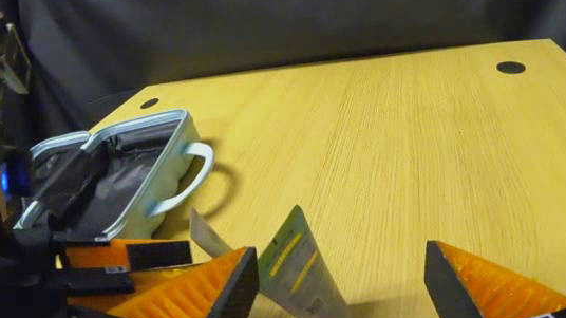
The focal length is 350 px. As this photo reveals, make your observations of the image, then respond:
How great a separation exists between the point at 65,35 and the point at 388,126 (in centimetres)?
106.6

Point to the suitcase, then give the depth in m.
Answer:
(126, 169), 0.574 m

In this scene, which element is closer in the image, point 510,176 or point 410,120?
point 510,176

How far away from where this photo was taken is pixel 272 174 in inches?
18.47

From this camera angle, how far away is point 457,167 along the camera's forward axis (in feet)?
1.18

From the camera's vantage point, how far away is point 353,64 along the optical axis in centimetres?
70.2

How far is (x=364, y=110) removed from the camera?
1.751 feet

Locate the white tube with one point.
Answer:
(300, 270)

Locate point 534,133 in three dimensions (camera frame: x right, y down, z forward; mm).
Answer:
(321, -25, 349)

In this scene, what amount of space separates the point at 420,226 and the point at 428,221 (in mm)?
10

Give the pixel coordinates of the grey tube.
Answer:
(209,232)

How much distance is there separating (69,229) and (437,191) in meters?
0.54

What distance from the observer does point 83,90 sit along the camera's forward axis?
103.9cm

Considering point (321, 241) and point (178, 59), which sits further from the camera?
point (178, 59)

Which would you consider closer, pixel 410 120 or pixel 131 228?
pixel 131 228

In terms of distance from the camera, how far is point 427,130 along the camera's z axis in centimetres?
43.8

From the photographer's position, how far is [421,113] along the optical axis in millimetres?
473

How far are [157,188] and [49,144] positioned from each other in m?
0.46

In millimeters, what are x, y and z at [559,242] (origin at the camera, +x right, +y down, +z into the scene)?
(244, 102, 227)

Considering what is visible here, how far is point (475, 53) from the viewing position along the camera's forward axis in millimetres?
581
